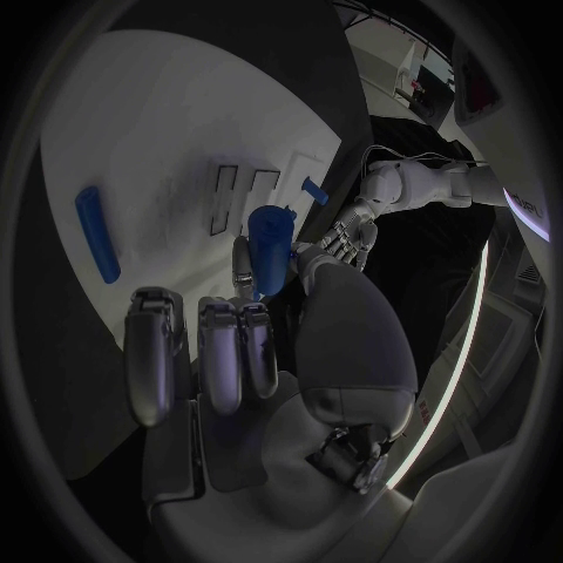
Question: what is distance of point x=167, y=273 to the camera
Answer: around 13.0cm

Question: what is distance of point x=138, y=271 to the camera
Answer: around 10.0cm

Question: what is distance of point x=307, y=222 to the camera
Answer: around 41.0cm

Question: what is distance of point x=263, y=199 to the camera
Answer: around 18.8cm

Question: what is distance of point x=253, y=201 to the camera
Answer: around 17.5cm

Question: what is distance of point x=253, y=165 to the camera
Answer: around 14.1cm

